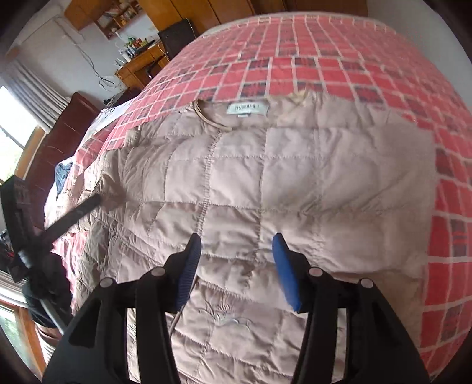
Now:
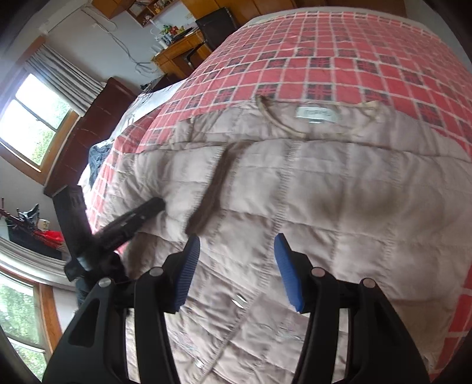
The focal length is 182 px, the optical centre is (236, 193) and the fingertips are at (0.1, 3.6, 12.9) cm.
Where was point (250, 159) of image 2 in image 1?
[179, 154]
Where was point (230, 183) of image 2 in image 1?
[164, 178]
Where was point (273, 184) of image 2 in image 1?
[197, 173]
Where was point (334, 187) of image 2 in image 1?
[251, 168]
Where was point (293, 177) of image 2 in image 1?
[214, 164]
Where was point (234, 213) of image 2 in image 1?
[168, 203]
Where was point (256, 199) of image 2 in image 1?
[184, 188]
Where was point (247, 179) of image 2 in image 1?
[176, 171]
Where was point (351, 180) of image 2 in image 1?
[268, 160]
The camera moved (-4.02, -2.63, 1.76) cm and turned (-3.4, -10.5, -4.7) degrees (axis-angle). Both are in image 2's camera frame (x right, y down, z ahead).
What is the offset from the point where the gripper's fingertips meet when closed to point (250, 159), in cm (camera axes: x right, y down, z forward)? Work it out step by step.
Same point in image 1: (179, 154)
Lens distortion: too large to triangulate
Estimated depth ≈ 19.2 cm
Right of the camera = (x - centre x) · depth / focal length = (250 - 236) · 19.2 / 182 = 1.5 cm
Down from the camera = (y - centre y) · depth / focal length = (159 - 193) · 19.2 / 182 = -3.6 cm
Offset = (right, down, depth) - fingertips = (1.5, -3.6, 19.2) - (0.1, 3.6, 12.9) = (1.4, -7.2, 6.3) cm
Between the fingers? no
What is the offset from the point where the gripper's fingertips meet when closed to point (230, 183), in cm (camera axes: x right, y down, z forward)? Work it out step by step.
Same point in image 1: (164, 178)
Lens distortion: too large to triangulate
Estimated depth ≈ 20.0 cm
Right of the camera = (x - centre x) · depth / focal length = (230 - 236) · 20.0 / 182 = -0.7 cm
Down from the camera = (y - centre y) · depth / focal length = (183 - 193) · 20.0 / 182 = -1.1 cm
Offset = (right, down, depth) - fingertips = (-0.7, -1.1, 20.0) - (0.1, 3.6, 12.9) = (-0.8, -4.7, 7.1) cm
Between the fingers? no
